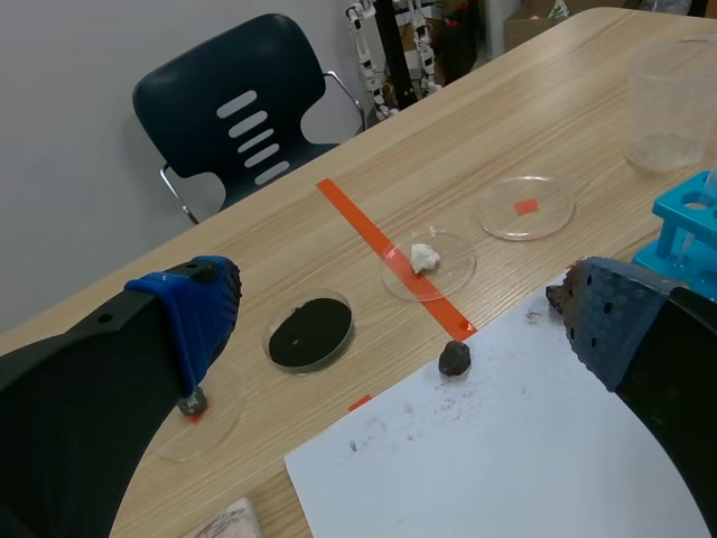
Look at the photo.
Query: Give me the depth of the surface at (89,202).
(a) 108 centimeters
(b) 188 centimeters
(c) 62 centimeters
(d) 35 centimeters
Result: a
Query: Give me the depth of the white paper sheet located at (504,448).
(a) 29 centimeters
(b) 60 centimeters
Result: a
Query: Give me the depth of the surface at (416,192).
(a) 72 centimeters
(b) 51 centimeters
Result: b
Query: Give me the depth of the surface at (269,474).
(a) 33 centimeters
(b) 19 centimeters
Result: a
Query: Give me the depth of the surface at (241,150).
(a) 180 centimeters
(b) 117 centimeters
Result: b
Query: Give me the depth of the surface at (33,322).
(a) 57 centimeters
(b) 30 centimeters
(c) 108 centimeters
(d) 205 centimeters
Result: a
Query: What distance separates the surface at (285,44) from the camera?
(a) 168 centimeters
(b) 107 centimeters
(c) 263 centimeters
Result: b
